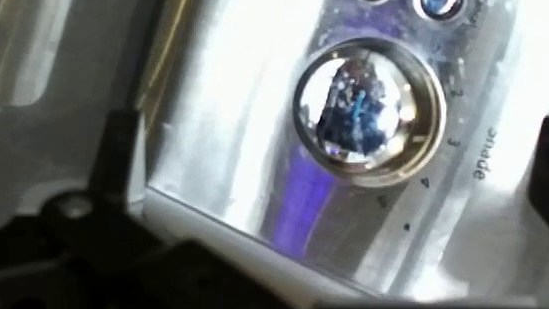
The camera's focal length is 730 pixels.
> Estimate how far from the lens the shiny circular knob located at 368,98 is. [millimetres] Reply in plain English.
Along the camera's viewing axis, the shiny circular knob located at 368,98 is 199 millimeters out.
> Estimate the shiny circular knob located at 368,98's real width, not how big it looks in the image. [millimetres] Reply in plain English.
Width-wise, the shiny circular knob located at 368,98 comes in at 40 millimeters.
